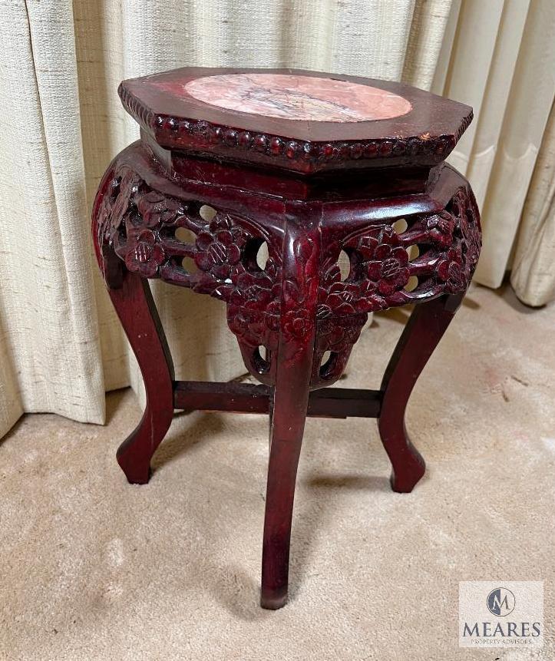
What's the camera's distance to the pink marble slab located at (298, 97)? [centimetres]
77.6
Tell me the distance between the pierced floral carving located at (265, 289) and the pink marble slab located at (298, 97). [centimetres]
19.5
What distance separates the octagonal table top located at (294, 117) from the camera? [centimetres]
70.4
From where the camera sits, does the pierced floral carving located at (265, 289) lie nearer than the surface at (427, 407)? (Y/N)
Y.
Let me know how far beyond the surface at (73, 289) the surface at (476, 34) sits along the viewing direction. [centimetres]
16.1
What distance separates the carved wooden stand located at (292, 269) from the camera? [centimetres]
66.8
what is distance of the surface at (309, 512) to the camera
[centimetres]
93.6
